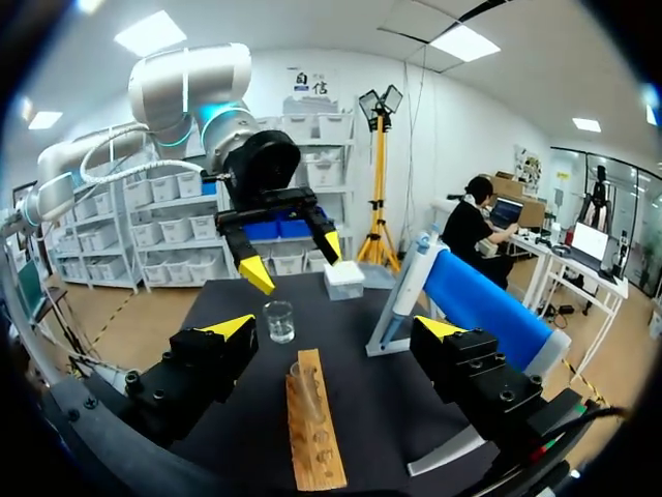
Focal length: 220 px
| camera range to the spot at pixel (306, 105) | 6.6 ft. |
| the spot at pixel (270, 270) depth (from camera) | 6.6 ft. |
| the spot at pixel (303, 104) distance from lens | 6.6 ft. |
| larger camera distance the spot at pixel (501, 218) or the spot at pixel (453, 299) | The spot at pixel (501, 218). |
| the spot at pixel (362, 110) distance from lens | 6.3 ft. |
